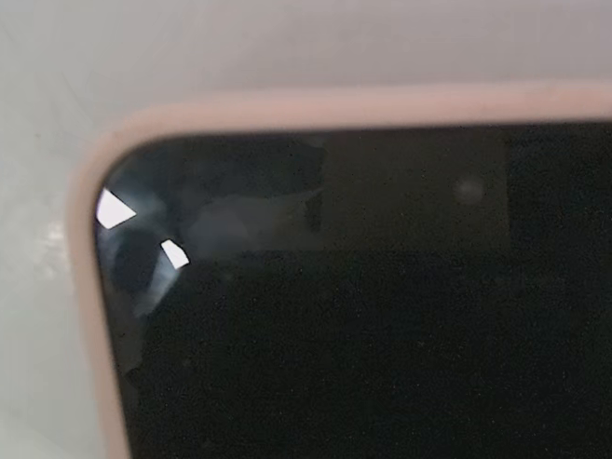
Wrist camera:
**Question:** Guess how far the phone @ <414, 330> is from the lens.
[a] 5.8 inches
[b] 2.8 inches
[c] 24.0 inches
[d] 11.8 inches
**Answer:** b

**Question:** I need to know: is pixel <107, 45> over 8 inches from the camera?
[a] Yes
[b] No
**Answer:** b

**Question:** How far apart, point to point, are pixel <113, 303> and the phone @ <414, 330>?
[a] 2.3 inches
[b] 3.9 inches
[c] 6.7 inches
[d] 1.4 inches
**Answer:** d

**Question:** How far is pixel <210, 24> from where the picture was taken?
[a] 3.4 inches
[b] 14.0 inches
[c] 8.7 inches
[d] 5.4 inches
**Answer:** a

